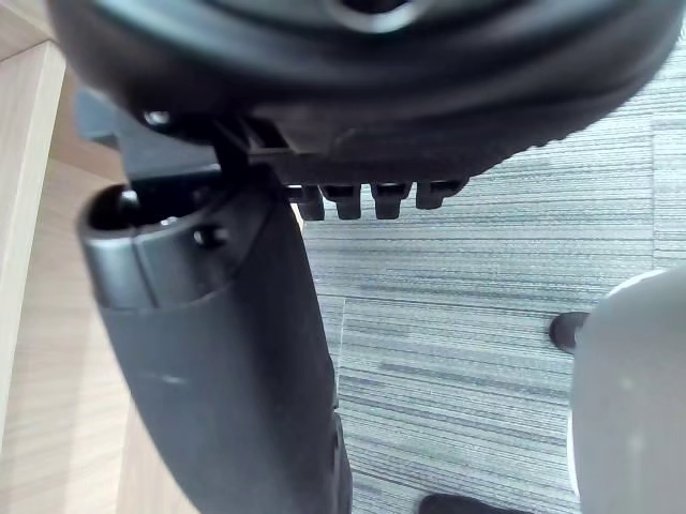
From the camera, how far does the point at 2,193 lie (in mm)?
264

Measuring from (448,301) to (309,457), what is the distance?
19.64 inches

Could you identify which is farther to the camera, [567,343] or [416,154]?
[567,343]

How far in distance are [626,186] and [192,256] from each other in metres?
0.608

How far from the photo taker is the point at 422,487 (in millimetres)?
527

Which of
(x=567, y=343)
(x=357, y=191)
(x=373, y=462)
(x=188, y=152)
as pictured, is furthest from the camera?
(x=373, y=462)

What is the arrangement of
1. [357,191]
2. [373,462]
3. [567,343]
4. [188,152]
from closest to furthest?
[188,152]
[357,191]
[567,343]
[373,462]

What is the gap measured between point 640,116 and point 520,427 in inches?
19.47

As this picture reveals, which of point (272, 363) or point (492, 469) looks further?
point (492, 469)

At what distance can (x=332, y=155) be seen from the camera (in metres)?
0.065

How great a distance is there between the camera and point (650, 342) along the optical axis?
169 mm

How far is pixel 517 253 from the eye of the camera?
1.682 feet

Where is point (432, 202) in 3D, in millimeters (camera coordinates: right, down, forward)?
(28, -20, 112)

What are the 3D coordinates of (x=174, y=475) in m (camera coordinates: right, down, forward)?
(-0.036, 0.044, 0.067)

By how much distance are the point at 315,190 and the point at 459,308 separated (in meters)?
0.487

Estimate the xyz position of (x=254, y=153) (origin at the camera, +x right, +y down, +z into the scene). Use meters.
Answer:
(-0.018, -0.020, 0.061)

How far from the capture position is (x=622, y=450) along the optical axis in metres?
0.171

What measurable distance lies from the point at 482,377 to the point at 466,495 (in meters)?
0.183

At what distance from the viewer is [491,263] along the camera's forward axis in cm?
52.5

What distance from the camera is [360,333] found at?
594 millimetres

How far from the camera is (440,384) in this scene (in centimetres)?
53.3

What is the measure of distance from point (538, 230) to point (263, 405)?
0.546m
